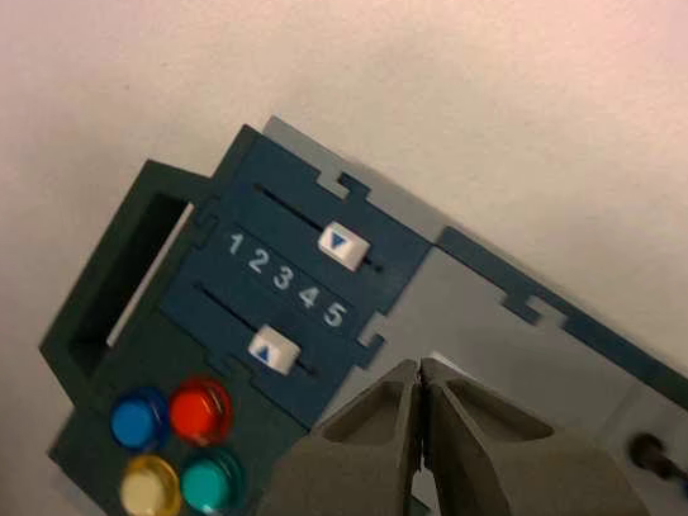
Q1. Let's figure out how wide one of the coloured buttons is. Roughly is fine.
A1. 28 mm.

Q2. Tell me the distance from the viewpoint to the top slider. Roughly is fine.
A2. 227 mm.

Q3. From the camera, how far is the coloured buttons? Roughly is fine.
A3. 246 mm.

